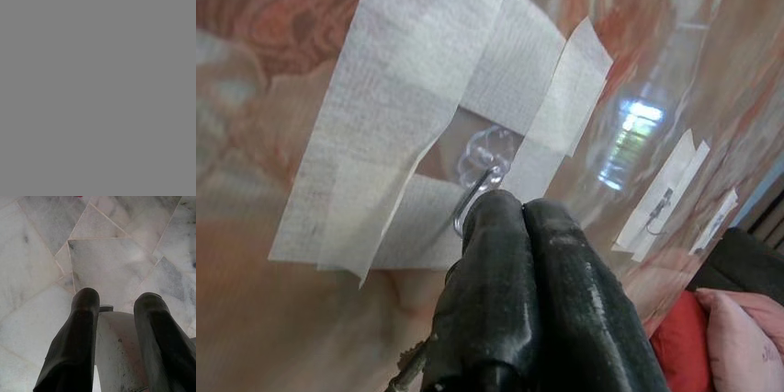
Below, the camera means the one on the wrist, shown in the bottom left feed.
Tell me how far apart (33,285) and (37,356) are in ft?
0.862

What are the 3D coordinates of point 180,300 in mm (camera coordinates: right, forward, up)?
(348, 680, -28)

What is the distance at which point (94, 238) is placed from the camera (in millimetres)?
645

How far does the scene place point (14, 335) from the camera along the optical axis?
613mm

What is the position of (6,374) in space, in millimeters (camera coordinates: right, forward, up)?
(-326, 608, -289)

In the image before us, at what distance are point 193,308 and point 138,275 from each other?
0.280 metres

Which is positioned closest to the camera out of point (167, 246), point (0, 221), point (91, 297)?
point (91, 297)

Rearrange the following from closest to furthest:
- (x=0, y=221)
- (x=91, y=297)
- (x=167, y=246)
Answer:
(x=91, y=297), (x=0, y=221), (x=167, y=246)

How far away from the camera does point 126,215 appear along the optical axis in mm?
662

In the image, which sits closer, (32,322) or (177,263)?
(32,322)

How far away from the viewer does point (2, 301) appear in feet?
2.011

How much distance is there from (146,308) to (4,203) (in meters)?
0.731

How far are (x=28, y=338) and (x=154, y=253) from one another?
586 millimetres

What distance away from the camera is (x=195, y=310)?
0.687 metres

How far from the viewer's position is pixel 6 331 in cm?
61.1

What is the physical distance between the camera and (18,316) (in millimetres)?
615

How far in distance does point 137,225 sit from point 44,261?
0.392m

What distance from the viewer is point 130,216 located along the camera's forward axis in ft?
2.176

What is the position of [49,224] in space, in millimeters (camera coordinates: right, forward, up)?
(-181, 630, 262)

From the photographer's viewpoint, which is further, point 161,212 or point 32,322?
point 161,212

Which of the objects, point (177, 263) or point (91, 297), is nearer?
point (91, 297)

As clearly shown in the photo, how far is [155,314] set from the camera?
2.94 inches

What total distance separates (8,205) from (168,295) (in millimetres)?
704
